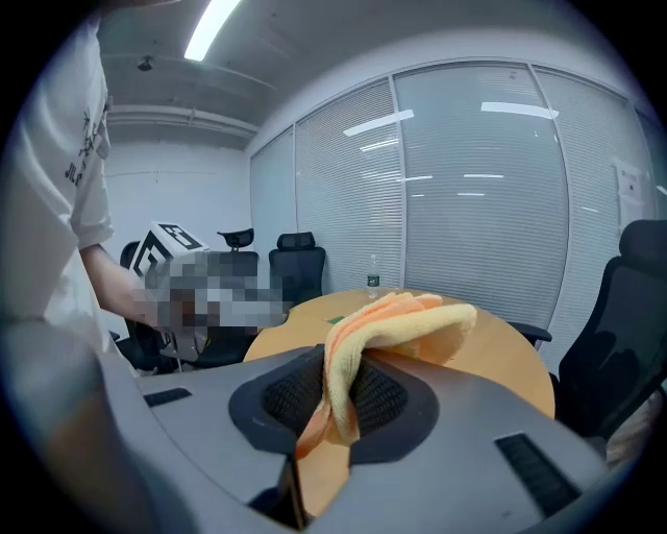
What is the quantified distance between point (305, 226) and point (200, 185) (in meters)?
1.902

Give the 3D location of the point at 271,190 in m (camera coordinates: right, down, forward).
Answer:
(-0.825, -0.976, 1.827)

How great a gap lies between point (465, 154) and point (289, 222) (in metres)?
1.670

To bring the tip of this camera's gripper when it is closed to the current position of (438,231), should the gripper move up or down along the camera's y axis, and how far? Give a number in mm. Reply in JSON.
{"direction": "up", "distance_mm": 278}

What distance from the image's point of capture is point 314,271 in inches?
55.18

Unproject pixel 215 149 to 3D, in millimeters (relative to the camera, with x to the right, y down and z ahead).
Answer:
(-1941, -1880, 1818)

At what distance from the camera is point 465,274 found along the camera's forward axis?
82.4 cm

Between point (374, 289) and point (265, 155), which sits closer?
point (374, 289)

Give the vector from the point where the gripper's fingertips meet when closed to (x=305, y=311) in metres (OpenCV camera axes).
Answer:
(-0.134, 0.157, 0.611)

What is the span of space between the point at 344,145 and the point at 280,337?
1.445 metres

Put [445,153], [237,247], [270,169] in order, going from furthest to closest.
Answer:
[270,169], [237,247], [445,153]

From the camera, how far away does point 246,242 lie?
131.0cm

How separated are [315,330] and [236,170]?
277.1 cm

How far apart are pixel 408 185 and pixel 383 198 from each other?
0.197 m

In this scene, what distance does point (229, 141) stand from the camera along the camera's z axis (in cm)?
193.8

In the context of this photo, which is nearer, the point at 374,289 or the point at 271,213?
the point at 374,289

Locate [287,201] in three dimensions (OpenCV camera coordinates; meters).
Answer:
(-0.550, -0.730, 1.665)

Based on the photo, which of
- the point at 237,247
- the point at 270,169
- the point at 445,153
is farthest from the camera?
the point at 270,169

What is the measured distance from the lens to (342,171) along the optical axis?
3.946 ft

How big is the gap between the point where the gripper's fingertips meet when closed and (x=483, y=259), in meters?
1.101

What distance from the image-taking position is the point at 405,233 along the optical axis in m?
1.010

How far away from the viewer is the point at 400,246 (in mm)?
1045

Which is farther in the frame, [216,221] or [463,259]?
[216,221]

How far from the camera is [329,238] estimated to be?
4.593ft

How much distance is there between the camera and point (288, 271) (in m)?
1.381

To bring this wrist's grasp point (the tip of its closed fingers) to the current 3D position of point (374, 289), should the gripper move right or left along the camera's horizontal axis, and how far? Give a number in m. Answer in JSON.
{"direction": "right", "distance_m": 0.216}

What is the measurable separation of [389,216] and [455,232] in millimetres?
452
